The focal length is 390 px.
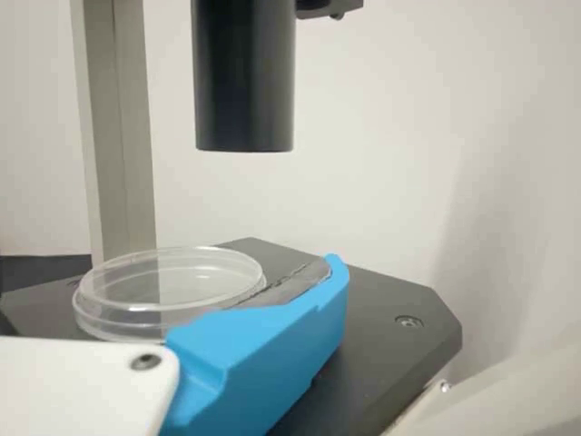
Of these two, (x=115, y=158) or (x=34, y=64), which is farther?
(x=34, y=64)

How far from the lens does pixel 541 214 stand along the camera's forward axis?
378mm

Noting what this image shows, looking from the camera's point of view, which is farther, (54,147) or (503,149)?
(54,147)

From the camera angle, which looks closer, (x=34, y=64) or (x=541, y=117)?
(x=541, y=117)

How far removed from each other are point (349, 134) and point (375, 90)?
5.6 centimetres

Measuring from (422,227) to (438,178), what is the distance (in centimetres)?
5.8

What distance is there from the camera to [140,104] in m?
0.280

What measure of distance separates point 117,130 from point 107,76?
3.5 centimetres

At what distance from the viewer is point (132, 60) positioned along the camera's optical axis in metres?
0.268

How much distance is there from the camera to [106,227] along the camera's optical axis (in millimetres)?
284

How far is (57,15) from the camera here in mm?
732

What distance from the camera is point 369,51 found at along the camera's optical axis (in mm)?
432

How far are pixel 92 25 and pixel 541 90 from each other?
361 millimetres

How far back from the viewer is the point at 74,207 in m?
0.856

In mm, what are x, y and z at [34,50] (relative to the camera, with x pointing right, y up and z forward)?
(-484, 315, 756)

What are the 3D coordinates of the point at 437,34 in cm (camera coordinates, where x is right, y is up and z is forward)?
(14.3, 17.9, 39.1)

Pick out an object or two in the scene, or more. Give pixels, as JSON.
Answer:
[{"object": "petri dish", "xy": [168, 277]}]

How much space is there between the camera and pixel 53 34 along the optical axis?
0.743 meters
